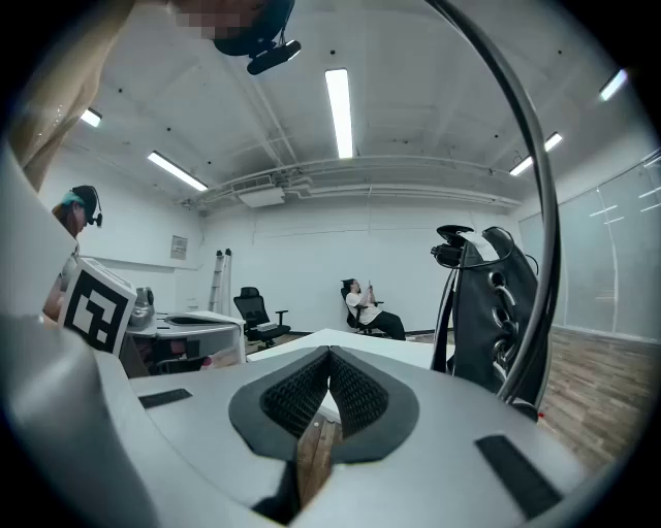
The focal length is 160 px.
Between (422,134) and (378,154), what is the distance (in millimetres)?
920

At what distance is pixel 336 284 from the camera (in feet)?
9.28

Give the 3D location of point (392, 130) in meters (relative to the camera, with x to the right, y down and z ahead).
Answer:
(1.059, -2.335, 2.041)

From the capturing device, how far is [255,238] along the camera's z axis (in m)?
3.12

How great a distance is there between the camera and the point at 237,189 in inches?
95.04

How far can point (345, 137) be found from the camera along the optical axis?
57.45 inches

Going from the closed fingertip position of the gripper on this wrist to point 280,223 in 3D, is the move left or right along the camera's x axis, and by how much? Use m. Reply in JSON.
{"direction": "left", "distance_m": 1.043}

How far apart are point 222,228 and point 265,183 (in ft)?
6.04

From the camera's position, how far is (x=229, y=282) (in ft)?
10.19

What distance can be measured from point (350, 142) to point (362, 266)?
1964 mm

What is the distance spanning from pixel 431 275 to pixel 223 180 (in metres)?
4.71

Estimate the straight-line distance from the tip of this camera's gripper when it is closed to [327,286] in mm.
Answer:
2752

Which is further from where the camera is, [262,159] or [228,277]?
[228,277]

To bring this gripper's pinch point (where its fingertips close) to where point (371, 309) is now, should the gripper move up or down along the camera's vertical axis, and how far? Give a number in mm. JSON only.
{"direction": "down", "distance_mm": 605}

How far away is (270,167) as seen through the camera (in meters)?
2.63

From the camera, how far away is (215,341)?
0.513 ft

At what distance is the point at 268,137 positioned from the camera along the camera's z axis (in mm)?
1903

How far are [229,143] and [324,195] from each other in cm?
189.0

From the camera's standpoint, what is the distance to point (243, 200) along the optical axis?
263.7 centimetres

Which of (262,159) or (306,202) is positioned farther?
(306,202)

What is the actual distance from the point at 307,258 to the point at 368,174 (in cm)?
202.1

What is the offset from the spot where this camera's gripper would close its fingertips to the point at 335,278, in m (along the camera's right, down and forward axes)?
(0.084, 0.173, 2.732)

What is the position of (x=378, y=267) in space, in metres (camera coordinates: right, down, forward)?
(0.870, 0.016, 2.769)

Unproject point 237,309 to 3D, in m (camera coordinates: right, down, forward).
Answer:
(-2.041, 0.940, 3.017)
